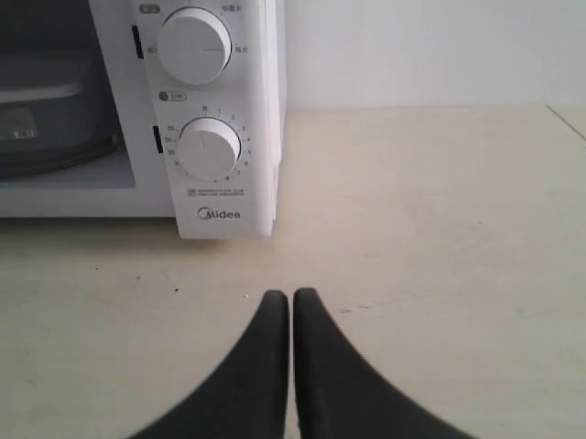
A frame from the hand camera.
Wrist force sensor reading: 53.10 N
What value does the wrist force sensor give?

The wrist force sensor reads 53.10 N.

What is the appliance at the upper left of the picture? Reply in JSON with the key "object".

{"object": "microwave"}

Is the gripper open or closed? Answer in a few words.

It looks closed.

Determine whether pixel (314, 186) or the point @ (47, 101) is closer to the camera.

The point @ (47, 101).

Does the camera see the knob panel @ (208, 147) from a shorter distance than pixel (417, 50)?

Yes.

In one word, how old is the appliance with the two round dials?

Unknown

